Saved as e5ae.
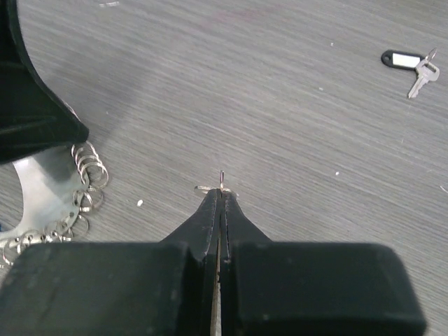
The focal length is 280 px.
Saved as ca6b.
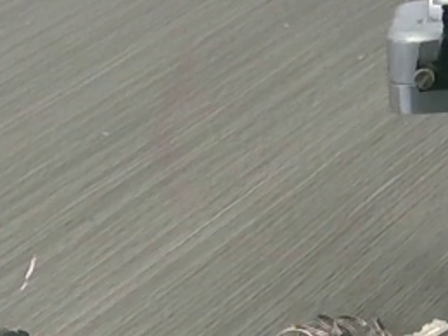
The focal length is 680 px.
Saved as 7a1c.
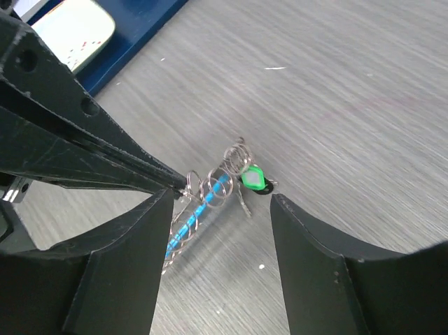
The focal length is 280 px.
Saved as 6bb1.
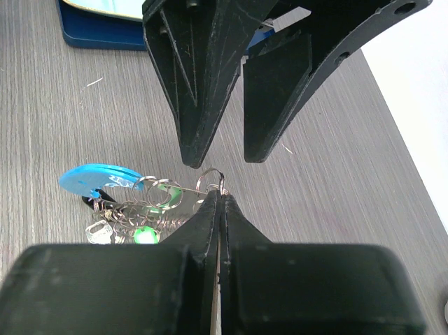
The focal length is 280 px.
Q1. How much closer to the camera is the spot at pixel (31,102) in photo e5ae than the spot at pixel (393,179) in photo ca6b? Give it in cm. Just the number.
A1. 21.7

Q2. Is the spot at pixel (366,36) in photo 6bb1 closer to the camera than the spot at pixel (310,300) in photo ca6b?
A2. Yes.

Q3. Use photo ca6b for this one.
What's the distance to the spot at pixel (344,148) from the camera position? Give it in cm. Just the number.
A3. 40.4

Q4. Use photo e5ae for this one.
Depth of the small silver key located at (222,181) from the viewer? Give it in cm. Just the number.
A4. 23.3

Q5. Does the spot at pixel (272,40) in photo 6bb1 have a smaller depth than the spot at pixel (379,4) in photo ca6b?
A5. Yes.

